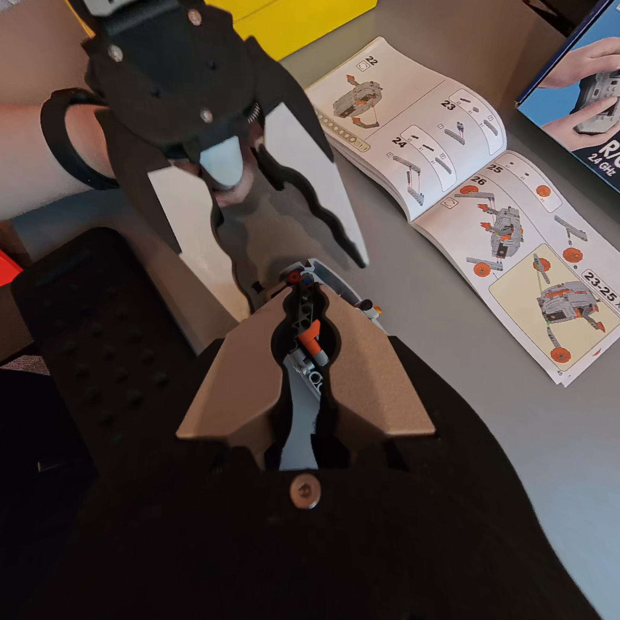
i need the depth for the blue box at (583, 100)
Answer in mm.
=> 209 mm.
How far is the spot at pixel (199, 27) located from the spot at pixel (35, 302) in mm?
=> 237 mm.
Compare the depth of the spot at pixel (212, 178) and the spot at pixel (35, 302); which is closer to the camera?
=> The spot at pixel (212, 178).
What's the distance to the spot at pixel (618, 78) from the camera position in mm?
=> 192 mm.
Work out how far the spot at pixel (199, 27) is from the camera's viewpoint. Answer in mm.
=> 123 mm.
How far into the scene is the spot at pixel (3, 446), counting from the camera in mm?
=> 189 mm.
